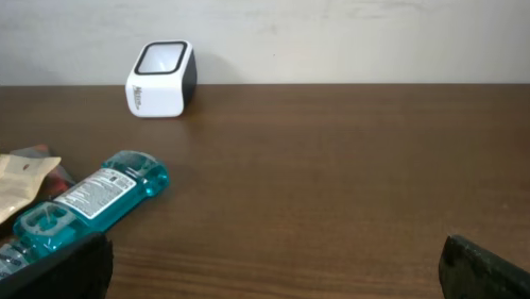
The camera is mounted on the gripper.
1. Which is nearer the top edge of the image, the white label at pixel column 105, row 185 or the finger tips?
the white label at pixel column 105, row 185
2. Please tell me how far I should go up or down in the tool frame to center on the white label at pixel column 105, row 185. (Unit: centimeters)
12.5 centimetres down
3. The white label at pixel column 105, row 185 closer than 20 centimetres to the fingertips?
no
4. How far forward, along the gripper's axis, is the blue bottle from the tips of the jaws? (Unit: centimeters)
17.9 centimetres
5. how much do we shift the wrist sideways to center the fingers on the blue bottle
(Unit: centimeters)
17.5 centimetres to the left
